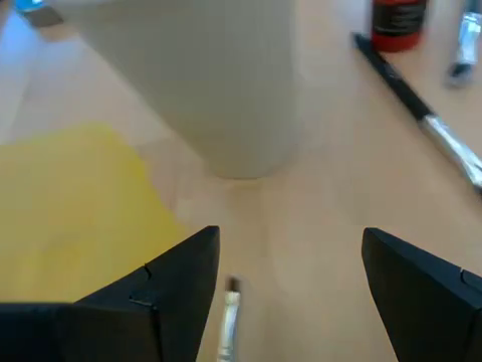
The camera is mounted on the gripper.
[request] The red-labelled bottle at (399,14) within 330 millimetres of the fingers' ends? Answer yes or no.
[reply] yes
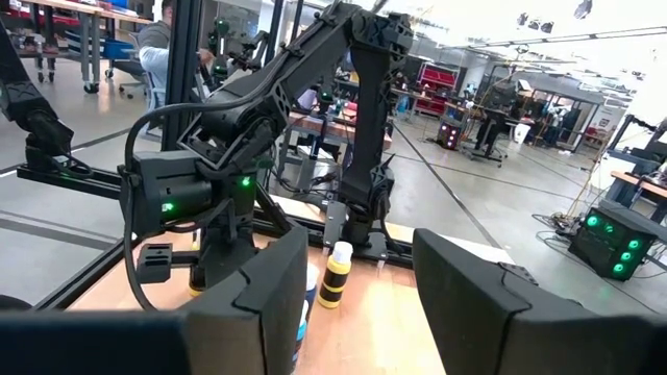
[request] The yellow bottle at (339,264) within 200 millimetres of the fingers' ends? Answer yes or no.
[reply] no
